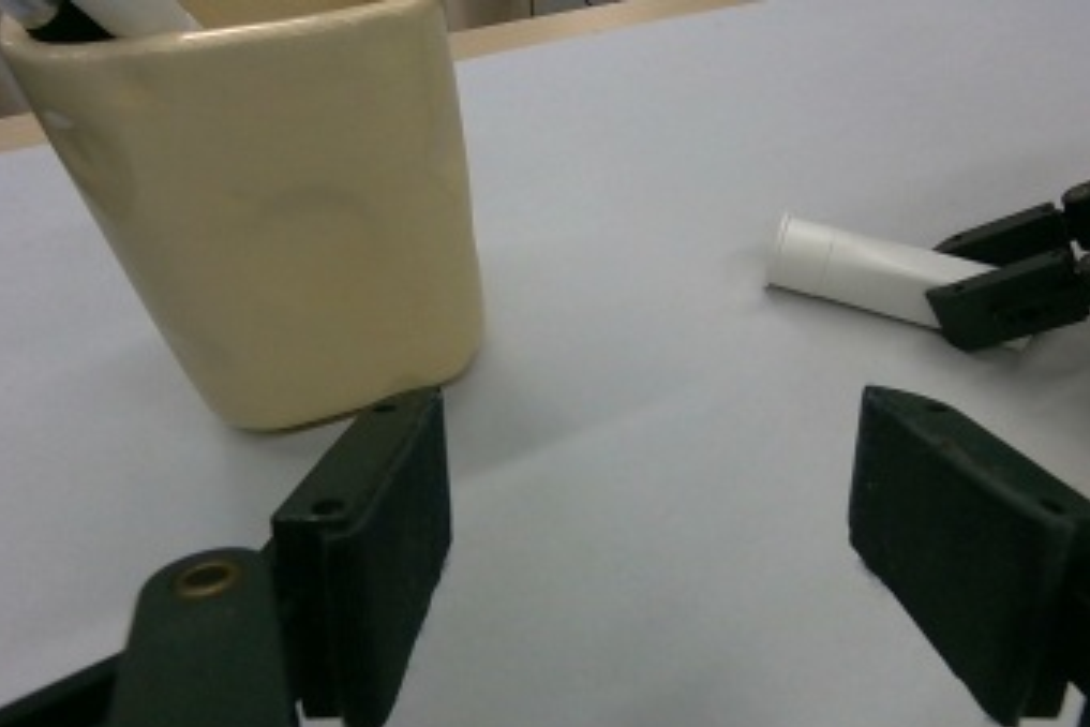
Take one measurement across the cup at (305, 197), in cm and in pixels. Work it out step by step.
Real size ≈ 8.1 cm
Edge pixels: (100, 226), (467, 176)
Size in pixels = √((467 − 100)² + (226 − 176)²) = 370 px
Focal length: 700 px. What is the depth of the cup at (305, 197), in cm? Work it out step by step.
Depth = focal length × real size / size in pixels = 700 × 8.1 / 370 = 15.3 cm
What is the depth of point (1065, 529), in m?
0.065
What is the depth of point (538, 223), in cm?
28.4
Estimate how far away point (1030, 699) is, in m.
0.071
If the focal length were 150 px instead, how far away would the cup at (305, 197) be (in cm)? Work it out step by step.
Depth = focal length × real size / size in pixels = 150 × 8.1 / 370 = 3.3 cm
